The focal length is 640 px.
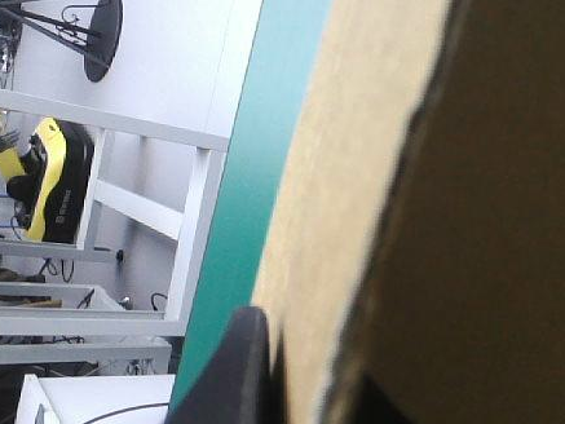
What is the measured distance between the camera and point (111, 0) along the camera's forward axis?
2.591m

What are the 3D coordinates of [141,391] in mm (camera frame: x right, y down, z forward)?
(-306, 388, 1408)

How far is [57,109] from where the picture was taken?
133.4 cm

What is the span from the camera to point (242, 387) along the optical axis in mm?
88

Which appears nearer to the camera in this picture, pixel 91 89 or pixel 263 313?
pixel 263 313

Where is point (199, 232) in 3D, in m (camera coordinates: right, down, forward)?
(-0.207, 0.050, 1.598)

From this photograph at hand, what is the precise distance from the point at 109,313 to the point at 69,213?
0.906 meters

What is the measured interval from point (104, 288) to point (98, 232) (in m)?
0.247

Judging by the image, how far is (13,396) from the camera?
191.1cm

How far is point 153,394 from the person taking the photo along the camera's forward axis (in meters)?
1.395

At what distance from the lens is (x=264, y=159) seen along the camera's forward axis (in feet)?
1.422

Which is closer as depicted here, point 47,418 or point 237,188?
point 237,188

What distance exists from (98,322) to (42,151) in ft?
3.987

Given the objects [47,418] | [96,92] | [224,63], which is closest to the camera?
[47,418]

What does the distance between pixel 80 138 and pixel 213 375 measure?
2.516 m

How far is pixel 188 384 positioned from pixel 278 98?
213mm

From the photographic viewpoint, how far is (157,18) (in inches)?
87.74

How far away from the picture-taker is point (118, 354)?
1.791 metres

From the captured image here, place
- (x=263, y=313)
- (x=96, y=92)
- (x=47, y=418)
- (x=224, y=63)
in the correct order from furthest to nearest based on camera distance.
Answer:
(x=96, y=92) → (x=224, y=63) → (x=47, y=418) → (x=263, y=313)

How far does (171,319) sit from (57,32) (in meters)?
1.899

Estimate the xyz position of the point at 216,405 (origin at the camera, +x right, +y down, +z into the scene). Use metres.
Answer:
(-0.008, 0.025, 0.084)

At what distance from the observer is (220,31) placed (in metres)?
1.849
